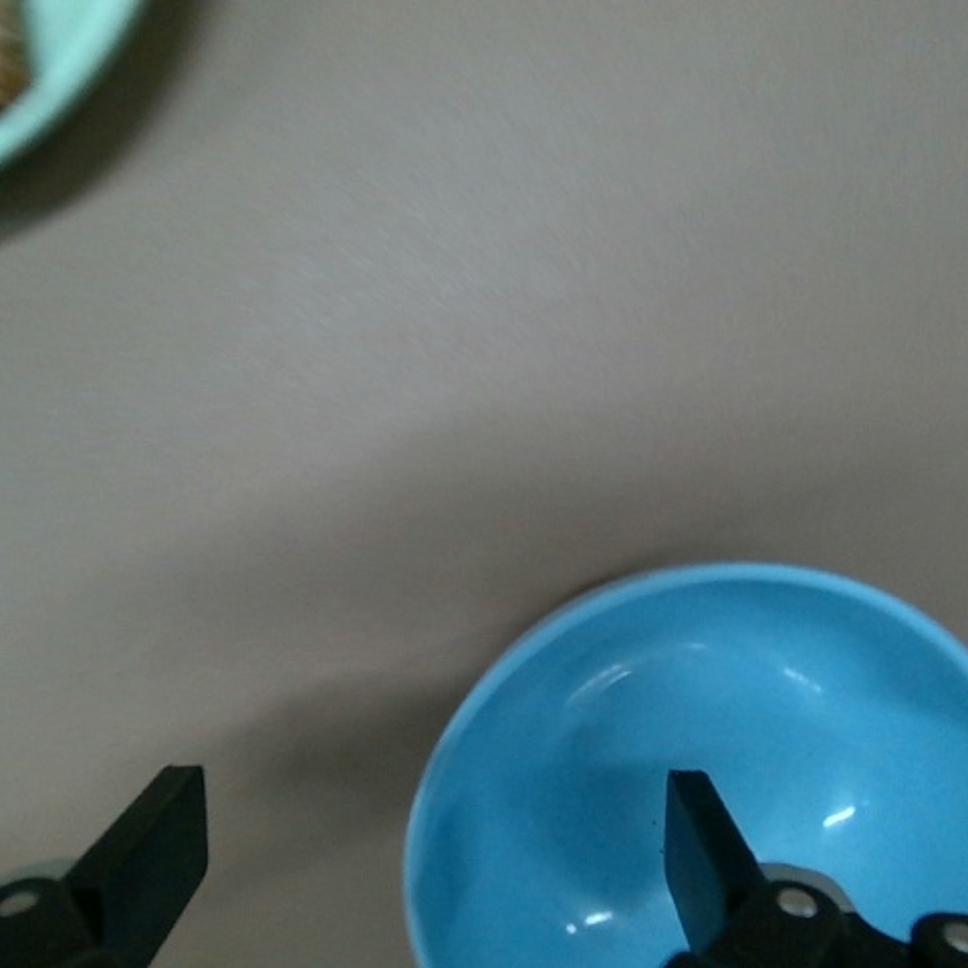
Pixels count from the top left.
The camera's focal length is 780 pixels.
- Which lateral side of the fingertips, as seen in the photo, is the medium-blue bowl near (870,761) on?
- right
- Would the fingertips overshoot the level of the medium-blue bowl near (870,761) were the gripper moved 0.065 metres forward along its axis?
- yep
